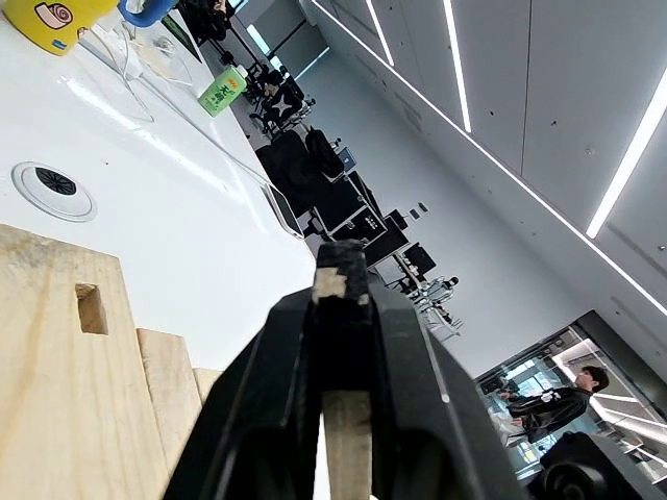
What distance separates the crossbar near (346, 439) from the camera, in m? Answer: 0.081
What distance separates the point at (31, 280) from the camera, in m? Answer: 0.172
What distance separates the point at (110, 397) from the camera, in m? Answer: 0.169
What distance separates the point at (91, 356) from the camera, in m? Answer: 0.173
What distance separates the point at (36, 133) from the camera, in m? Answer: 0.277
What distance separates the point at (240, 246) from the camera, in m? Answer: 0.477
